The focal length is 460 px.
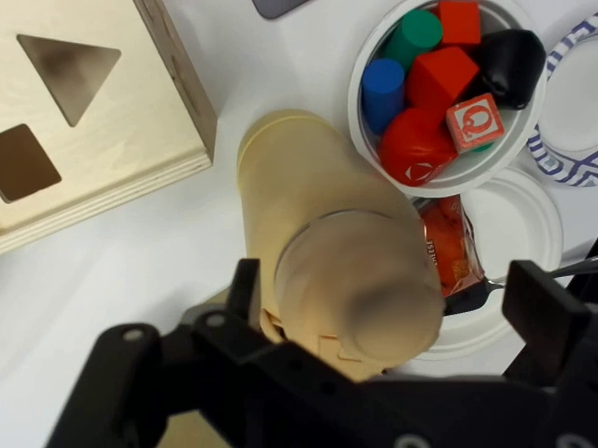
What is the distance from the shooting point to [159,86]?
0.24m

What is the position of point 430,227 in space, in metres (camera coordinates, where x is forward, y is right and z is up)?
(0.386, 0.111, -0.003)

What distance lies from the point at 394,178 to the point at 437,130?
0.154 ft

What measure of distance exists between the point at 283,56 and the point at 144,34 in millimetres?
155

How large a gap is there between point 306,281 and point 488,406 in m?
0.09

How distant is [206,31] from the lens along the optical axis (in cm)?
35.3

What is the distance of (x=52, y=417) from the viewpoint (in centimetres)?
47.1

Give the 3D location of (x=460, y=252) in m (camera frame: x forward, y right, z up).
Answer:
(0.393, 0.138, -0.025)

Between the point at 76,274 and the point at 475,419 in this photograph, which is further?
the point at 76,274

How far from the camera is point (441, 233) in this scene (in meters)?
0.39

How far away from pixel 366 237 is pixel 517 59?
8.88 inches

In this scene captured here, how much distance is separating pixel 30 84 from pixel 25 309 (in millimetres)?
269

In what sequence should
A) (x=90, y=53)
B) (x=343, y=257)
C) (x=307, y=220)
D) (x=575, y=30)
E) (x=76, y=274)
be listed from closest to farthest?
(x=343, y=257)
(x=307, y=220)
(x=90, y=53)
(x=575, y=30)
(x=76, y=274)

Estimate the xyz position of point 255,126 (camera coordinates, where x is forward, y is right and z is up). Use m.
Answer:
(0.372, -0.035, 0.080)

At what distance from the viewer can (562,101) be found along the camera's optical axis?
0.42m

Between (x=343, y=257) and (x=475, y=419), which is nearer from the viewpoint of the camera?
(x=475, y=419)

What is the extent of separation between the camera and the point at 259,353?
9.5 cm

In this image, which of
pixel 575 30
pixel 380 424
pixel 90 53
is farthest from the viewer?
pixel 575 30

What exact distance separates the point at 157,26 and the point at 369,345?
0.22 m

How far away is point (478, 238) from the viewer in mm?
458

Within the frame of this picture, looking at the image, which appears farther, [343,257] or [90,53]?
[90,53]

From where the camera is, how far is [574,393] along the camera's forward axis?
0.08 meters

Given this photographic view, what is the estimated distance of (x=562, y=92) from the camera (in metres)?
0.41
